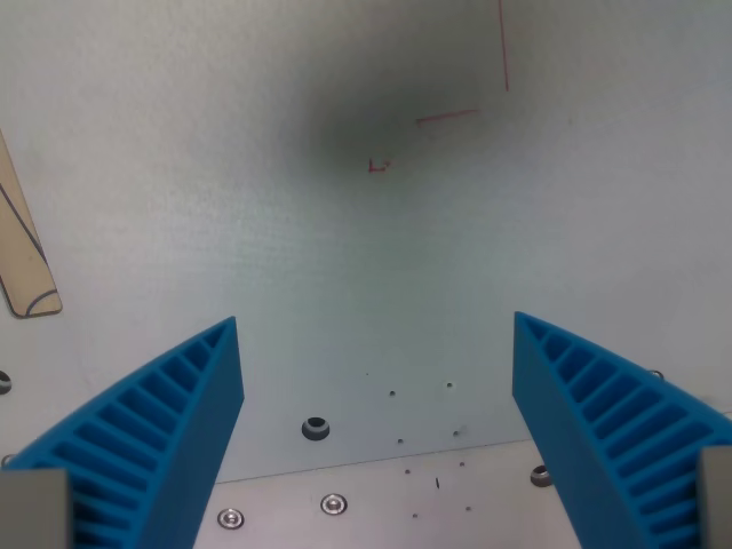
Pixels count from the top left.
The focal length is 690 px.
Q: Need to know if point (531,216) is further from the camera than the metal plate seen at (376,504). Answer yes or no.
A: No
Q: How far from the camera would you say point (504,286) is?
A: Approx. 417 millimeters
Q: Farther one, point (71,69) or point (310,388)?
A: Point (310,388)
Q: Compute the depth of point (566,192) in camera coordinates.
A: Approx. 393 millimeters
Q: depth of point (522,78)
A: Approx. 365 millimeters
